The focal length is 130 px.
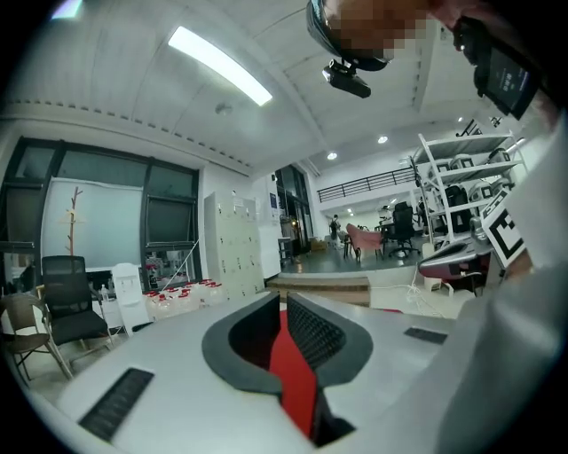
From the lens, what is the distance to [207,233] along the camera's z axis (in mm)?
2062

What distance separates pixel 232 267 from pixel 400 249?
349.7cm

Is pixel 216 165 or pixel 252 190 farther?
pixel 252 190

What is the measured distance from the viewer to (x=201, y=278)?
7.411 ft

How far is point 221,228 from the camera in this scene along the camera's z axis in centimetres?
196.9

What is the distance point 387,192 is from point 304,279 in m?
5.69

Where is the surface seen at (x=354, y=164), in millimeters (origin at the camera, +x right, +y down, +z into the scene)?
(3602, -3085, 5912)

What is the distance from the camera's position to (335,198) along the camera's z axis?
21.402 feet

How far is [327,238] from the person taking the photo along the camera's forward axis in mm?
7013

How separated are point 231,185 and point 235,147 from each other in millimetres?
836

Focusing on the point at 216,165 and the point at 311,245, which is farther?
the point at 311,245

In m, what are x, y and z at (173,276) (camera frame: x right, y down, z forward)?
(-1.879, 0.873, 1.835)

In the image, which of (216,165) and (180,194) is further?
(216,165)

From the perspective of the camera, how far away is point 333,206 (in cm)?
651.3

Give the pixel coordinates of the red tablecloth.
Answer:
(292, 373)

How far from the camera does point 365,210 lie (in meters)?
6.25

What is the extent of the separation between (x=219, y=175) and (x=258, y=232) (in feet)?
4.91

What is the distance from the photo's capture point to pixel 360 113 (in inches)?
70.50
